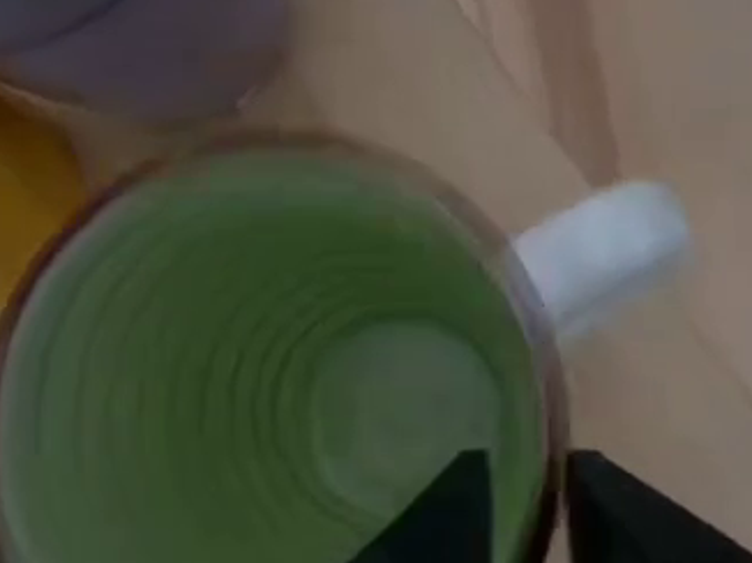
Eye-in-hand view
If the lilac ribbed mug near x=128, y=26 were pushed sideways toward the image's middle, would it go right or left? -> Right
If the arm swaps the places of the lilac ribbed mug near x=128, y=26 and the green mug near x=280, y=328, which way does the lilac ribbed mug near x=128, y=26 travel in the image, left or right? -> Right
Cutting away the image from the top down, is the lilac ribbed mug near x=128, y=26 gone before the green mug near x=280, y=328? -> Yes
If a tool sits on the left side of the green mug near x=280, y=328 in the camera's view and pushes it sideways, will the green mug near x=280, y=328 move away from the gripper? -> No
In image coordinates where y increases downward, which object has the bigger y value: the lilac ribbed mug near x=128, y=26 or the green mug near x=280, y=328? -> The green mug
